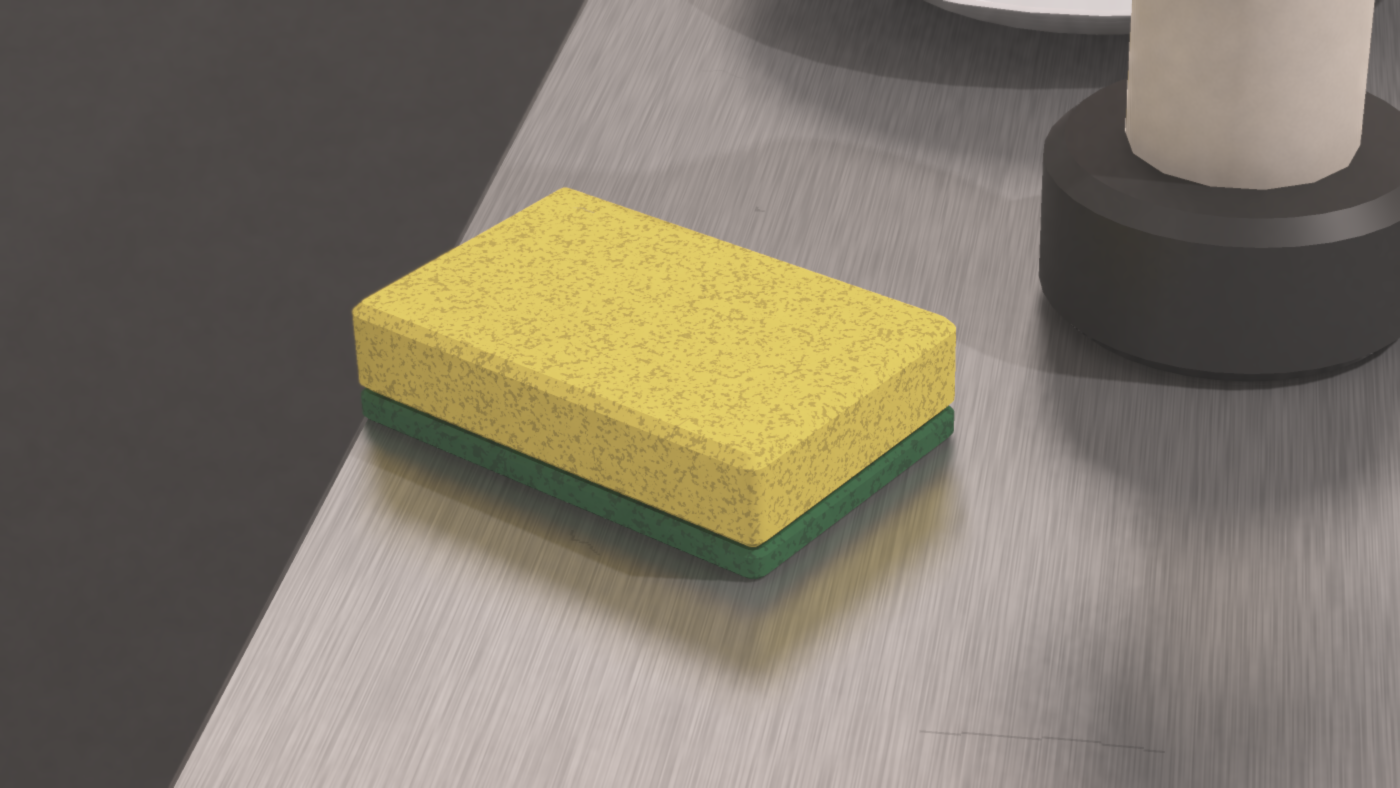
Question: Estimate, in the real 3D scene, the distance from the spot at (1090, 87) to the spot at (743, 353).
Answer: Looks like 0.184 m.

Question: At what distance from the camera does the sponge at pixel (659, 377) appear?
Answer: 0.511 m from the camera.

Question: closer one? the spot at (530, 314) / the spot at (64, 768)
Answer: The spot at (530, 314), it seems.

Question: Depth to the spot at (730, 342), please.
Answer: I'd say 0.522 m.

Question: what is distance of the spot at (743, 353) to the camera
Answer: Depth: 0.518 m.

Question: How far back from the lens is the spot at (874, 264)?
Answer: Somewhere near 0.598 m.

